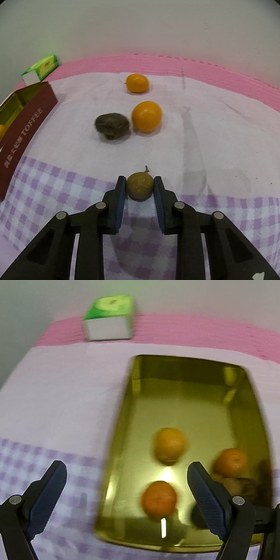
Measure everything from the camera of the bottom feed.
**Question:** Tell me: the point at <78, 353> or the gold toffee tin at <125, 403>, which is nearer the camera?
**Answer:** The gold toffee tin at <125, 403>, I think.

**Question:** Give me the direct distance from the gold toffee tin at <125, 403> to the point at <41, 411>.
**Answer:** They're about 14.5 cm apart.

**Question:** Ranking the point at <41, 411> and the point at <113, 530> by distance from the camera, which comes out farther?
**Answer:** The point at <41, 411>, by depth.

